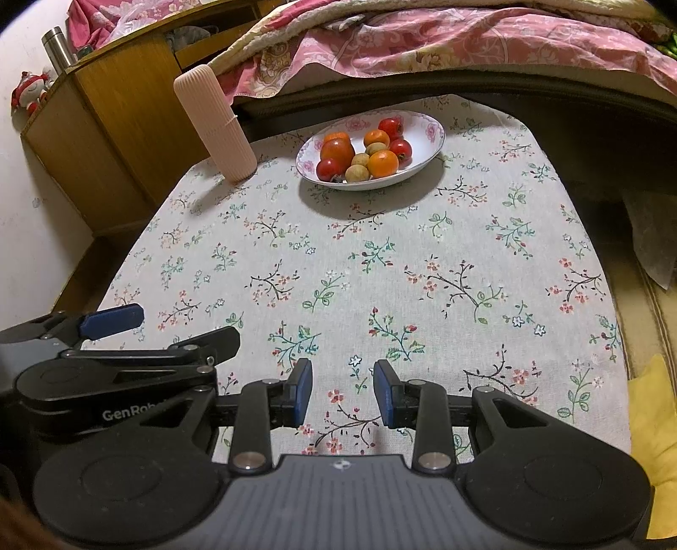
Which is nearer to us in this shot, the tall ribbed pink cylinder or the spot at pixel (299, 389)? the spot at pixel (299, 389)
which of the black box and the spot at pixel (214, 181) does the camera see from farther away This image doesn't seem to have a black box in it.
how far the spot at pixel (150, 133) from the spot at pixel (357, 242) ~74.6 centimetres
